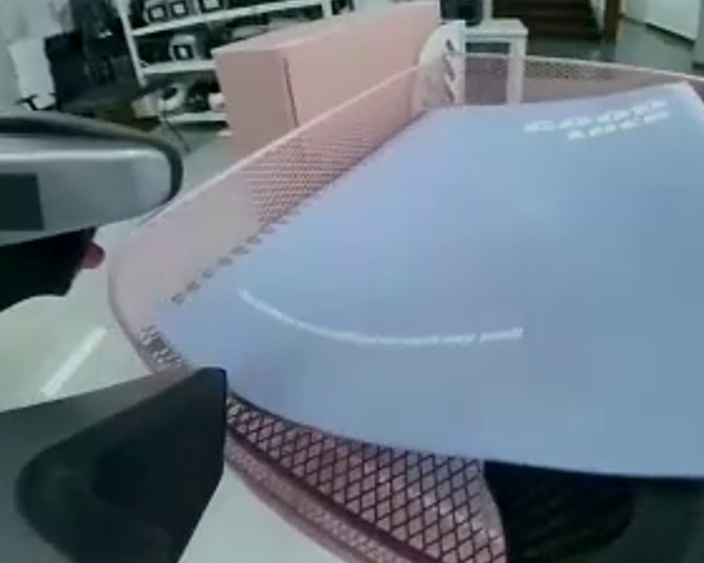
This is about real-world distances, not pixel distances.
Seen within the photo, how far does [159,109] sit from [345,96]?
368.4 centimetres

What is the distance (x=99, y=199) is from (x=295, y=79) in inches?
4.63

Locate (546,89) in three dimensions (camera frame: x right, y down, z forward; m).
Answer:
(0.161, -0.150, 0.259)

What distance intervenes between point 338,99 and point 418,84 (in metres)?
0.092

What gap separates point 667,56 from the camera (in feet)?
9.216

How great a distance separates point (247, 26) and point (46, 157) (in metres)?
3.182

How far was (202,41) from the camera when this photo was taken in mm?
2617

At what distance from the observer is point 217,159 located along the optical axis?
2682 millimetres

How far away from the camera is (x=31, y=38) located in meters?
3.595

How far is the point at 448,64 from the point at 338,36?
141mm

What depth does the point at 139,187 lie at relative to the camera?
11.8 centimetres

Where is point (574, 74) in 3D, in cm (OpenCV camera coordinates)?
(17.9, -15.6, 24.2)

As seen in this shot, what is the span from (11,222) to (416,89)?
26.8 cm

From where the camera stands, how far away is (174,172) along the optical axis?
0.129 m

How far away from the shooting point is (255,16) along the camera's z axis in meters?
2.431

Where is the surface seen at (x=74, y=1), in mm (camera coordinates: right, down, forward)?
(-4603, -4206, 4202)

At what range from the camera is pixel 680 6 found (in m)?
2.793

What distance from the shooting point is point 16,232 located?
9.9 centimetres
